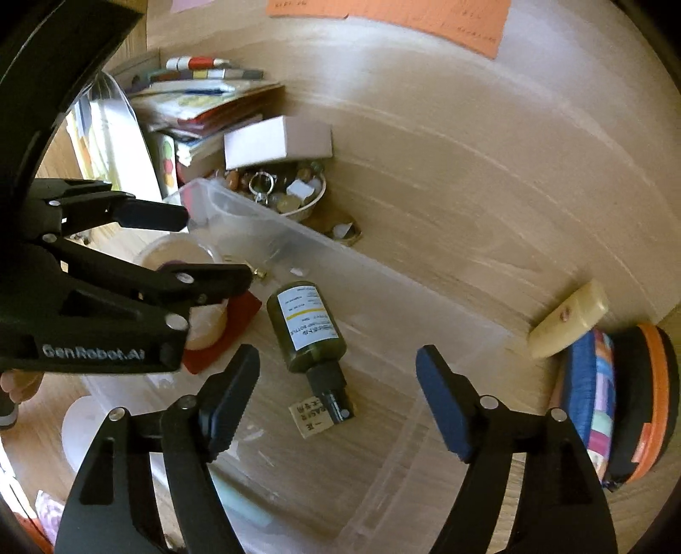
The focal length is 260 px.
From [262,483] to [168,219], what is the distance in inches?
7.26

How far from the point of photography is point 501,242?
0.208 m

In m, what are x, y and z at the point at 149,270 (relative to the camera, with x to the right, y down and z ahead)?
(-0.068, -0.005, 0.079)

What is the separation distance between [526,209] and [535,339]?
0.438 feet

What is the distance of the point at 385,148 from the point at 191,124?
0.544 ft

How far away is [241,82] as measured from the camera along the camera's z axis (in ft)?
0.562

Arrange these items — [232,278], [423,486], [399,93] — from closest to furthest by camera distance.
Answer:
1. [232,278]
2. [423,486]
3. [399,93]

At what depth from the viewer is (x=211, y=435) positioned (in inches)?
2.42

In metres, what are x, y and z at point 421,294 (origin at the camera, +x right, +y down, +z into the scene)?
(0.049, 0.006, 0.145)

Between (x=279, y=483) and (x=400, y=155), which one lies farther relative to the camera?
(x=400, y=155)

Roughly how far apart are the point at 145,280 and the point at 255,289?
140 mm

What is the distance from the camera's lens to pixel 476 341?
0.475ft

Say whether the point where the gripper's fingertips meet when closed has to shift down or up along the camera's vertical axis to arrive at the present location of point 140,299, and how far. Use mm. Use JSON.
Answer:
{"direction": "up", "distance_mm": 31}

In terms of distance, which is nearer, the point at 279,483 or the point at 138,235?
the point at 279,483

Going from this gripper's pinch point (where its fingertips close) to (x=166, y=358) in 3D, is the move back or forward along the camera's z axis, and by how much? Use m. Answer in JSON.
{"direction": "back", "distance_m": 0.064}

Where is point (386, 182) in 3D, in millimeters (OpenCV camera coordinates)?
(47, -94, 230)

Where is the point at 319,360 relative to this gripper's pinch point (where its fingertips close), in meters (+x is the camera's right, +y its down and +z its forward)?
(-0.011, 0.009, 0.023)

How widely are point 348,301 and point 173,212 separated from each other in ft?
0.445

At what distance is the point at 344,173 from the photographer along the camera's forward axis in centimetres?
24.4

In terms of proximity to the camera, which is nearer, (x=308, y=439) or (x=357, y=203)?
(x=308, y=439)

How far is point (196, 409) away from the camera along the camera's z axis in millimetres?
68

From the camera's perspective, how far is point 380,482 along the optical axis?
0.139 m

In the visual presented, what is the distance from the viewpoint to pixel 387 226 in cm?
26.0

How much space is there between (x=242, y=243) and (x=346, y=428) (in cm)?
17.2

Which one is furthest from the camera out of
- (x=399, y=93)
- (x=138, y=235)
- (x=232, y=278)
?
(x=138, y=235)

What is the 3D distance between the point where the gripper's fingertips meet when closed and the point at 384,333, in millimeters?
68

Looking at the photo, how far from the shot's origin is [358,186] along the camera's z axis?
9.68 inches
